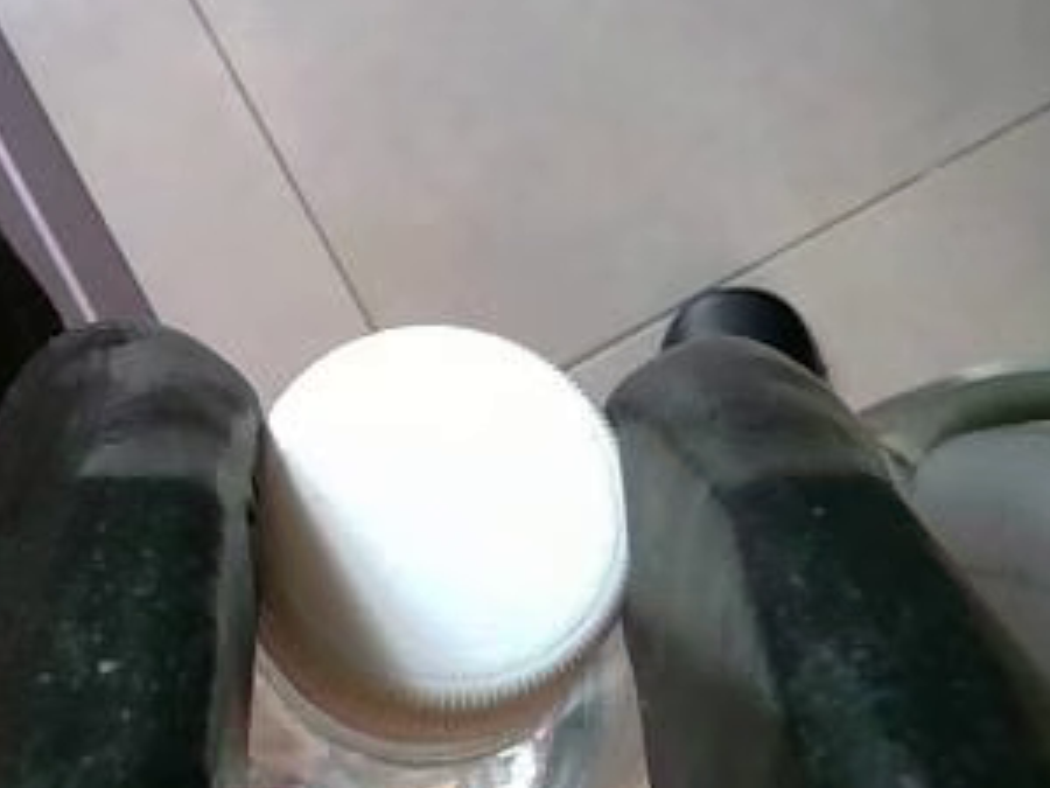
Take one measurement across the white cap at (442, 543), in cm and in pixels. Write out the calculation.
Physical size ≈ 2.7 cm
Edges: (442, 327), (442, 733)
Apparent size = 733 - 327 = 406 px
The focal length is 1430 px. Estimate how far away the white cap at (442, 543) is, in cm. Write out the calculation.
Depth = focal length × physical size / apparent size = 1430 × 2.7 / 406 = 9.5 cm
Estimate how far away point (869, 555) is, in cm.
6.6
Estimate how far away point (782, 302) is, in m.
0.61
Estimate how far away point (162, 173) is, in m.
0.67
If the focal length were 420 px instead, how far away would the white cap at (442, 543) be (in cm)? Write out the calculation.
Depth = focal length × physical size / apparent size = 420 × 2.7 / 406 = 2.8 cm
